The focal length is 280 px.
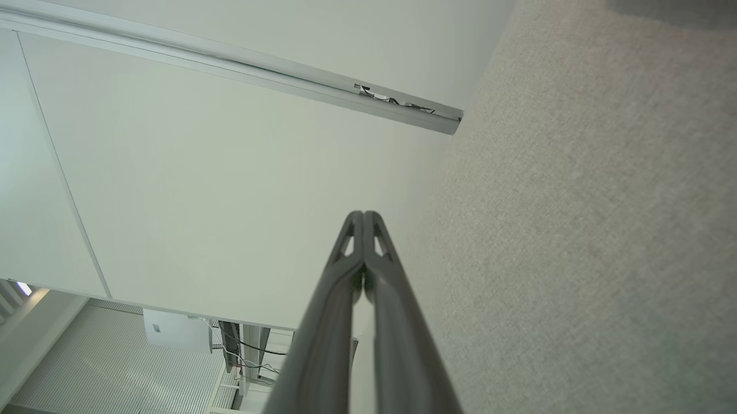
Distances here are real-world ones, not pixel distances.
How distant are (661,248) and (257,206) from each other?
858 mm

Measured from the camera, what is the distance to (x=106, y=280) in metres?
1.064

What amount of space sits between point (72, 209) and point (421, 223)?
1.115m

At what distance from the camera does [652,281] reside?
12.1 cm

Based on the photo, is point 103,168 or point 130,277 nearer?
point 103,168

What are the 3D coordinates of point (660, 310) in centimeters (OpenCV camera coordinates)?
(12.7, 4.7, 11.5)

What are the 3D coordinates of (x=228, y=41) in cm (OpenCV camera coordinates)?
(-29.7, -34.6, 58.7)

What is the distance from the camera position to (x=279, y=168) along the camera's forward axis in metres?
0.761

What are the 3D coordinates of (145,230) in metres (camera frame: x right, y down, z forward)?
(-0.738, 0.090, 0.912)

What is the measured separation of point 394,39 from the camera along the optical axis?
0.575 metres

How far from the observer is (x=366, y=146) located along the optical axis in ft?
2.351

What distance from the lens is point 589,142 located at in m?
0.166

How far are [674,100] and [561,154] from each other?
0.210 feet

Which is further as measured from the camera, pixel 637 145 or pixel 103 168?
pixel 103 168

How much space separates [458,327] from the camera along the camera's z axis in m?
0.257

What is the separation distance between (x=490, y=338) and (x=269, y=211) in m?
0.755

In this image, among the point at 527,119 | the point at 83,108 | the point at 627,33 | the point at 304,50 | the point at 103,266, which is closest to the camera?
the point at 627,33

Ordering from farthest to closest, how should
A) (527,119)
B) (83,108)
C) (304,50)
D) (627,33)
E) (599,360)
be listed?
(83,108) → (304,50) → (527,119) → (627,33) → (599,360)

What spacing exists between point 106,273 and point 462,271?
136.0 cm

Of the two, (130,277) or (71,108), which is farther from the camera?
(130,277)

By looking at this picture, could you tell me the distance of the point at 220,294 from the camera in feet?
3.613

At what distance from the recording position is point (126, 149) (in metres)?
0.737

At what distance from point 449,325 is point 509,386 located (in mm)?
89
